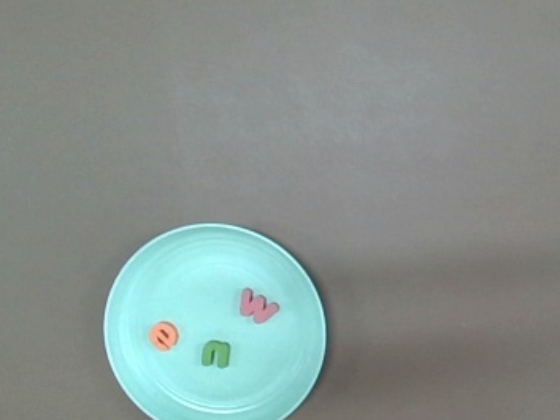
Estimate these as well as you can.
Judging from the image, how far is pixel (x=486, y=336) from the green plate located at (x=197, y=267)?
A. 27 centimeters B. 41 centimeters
A
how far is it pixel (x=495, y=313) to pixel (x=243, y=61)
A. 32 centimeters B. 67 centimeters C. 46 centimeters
A
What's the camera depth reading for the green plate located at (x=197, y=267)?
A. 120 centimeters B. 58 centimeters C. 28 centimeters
B
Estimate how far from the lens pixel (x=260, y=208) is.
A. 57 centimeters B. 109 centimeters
A
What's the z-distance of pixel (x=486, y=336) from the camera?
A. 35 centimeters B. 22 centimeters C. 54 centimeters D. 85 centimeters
C
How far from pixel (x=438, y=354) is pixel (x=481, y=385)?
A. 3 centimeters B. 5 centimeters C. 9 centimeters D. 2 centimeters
B
